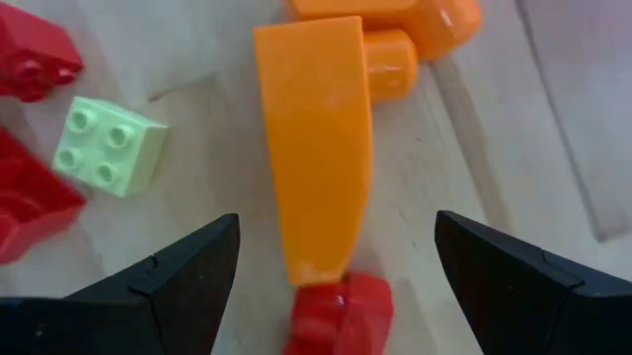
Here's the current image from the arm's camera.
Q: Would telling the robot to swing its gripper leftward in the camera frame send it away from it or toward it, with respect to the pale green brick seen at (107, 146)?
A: toward it
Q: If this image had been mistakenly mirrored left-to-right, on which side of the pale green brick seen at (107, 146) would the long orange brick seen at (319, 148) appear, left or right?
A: left
